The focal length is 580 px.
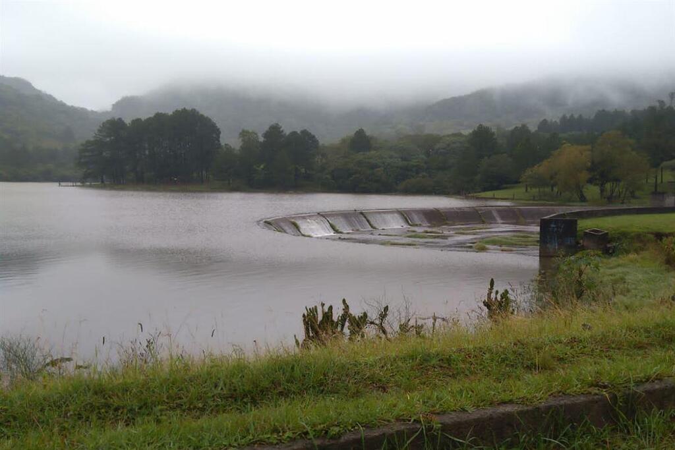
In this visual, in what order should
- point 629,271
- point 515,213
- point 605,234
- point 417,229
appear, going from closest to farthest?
point 629,271
point 605,234
point 417,229
point 515,213

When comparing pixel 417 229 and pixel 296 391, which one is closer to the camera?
pixel 296 391

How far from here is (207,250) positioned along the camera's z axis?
913 inches

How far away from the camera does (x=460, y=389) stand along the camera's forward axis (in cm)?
414

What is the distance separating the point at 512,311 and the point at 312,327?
360 cm

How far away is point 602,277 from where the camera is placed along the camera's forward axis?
15359mm

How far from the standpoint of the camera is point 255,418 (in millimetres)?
3680

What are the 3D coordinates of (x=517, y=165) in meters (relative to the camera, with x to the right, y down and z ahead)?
(24.95, -8.33, 79.94)

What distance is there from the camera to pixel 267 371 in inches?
177

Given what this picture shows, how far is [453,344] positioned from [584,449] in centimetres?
199

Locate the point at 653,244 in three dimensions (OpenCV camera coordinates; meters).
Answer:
(11.01, 0.69, 20.05)

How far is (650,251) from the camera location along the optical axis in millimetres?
18688

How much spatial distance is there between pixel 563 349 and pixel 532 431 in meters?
1.52

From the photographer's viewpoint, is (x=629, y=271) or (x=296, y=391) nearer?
(x=296, y=391)

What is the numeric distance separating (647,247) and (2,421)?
68.9 feet

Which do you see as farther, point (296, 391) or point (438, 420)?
point (296, 391)

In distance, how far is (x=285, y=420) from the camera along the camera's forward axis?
11.8 feet

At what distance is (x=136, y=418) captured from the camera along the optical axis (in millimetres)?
3887

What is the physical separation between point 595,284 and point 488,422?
10019 millimetres

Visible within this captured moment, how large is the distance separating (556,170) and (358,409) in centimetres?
6345

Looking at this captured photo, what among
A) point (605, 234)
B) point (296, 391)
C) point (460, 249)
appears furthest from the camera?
point (460, 249)

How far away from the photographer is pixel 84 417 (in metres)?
3.94

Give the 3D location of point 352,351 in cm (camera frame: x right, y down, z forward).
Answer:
(15, 122, 555)
